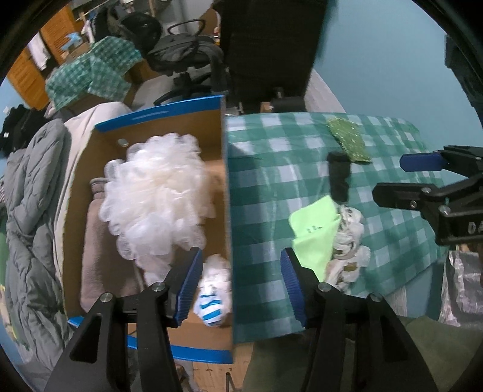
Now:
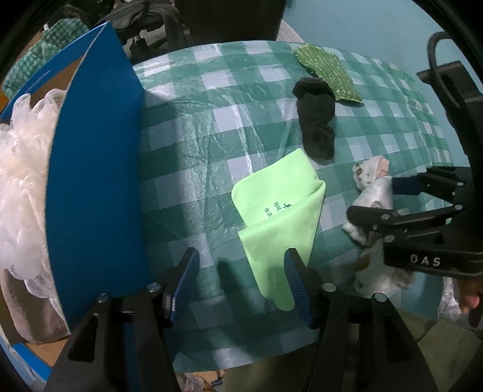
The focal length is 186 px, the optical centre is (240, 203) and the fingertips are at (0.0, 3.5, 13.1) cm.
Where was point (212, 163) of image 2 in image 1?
[278, 200]
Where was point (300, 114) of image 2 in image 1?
[330, 173]
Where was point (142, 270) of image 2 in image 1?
[230, 261]
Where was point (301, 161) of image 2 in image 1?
[328, 202]
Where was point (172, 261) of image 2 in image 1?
[251, 256]
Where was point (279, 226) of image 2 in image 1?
[314, 238]
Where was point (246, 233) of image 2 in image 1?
[296, 241]
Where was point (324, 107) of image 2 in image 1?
[344, 169]
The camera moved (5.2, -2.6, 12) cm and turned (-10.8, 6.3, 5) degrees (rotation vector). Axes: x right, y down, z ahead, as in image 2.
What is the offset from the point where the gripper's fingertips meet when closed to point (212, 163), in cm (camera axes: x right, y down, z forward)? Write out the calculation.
In image 1: (278, 200)
Lens distortion: small
With the camera's turn undone = (278, 200) rotated by (10.8, -6.3, -5) degrees = (256, 162)
Shift in x = 256 − 212 = 44 px
Pixels from centre = 256 − 240 = 16 px
Depth = (focal length × move right − pixels from centre × move ahead) / shift = (186 × 5.2 − 16 × 12) / 44 = (967.2 − 192) / 44 = 775.2 / 44 = 17.6 cm
Right of the camera = (x − centre x) × depth / focal length = (212 − 240) × 17.6 / 186 = -2.6 cm
Down from the camera = (y − centre y) × depth / focal length = (163 − 203) × 17.6 / 186 = -3.8 cm
From the fingertips = (right, down, depth) − fingertips = (-2.6, -3.8, 17.6) − (0.0, 3.5, 13.1) = (-2.6, -7.3, 4.5) cm
Between the fingers? no
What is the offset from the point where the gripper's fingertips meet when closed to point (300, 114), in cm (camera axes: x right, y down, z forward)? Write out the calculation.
In image 1: (330, 173)
Lens distortion: too large to triangulate
Depth ≈ 16.1 cm
Right of the camera ≈ 5.9 cm
Down from the camera ≈ -8.8 cm
From the fingertips = (right, down, depth) − fingertips = (5.9, -8.8, 16.1) − (0.0, 3.5, 13.1) = (5.9, -12.3, 3.0) cm
Between the fingers? no
